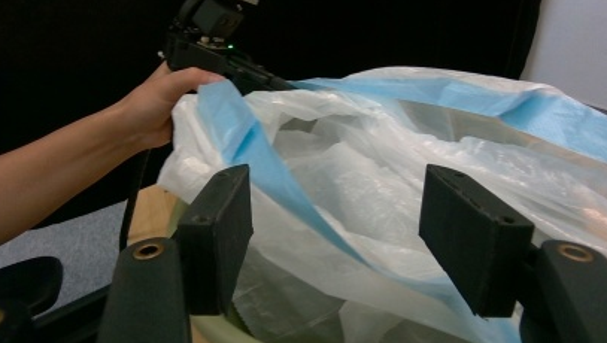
Along the camera's viewing axis, the point at 64,63 is 93.1 centimeters out.
From the look of it, the point at 46,281 is 41.6 centimeters from the camera.
Between the point at 458,206 and the point at 579,85, the one more in the foreground is the point at 458,206.
The point at 574,66 lies at roughly 149.5 centimeters from the camera.
Between the point at 197,303 and the point at 173,69, the one closer to the camera is the point at 197,303.
The actual distance between the point at 579,85 and the point at 46,281 is close to 204.8 centimeters.
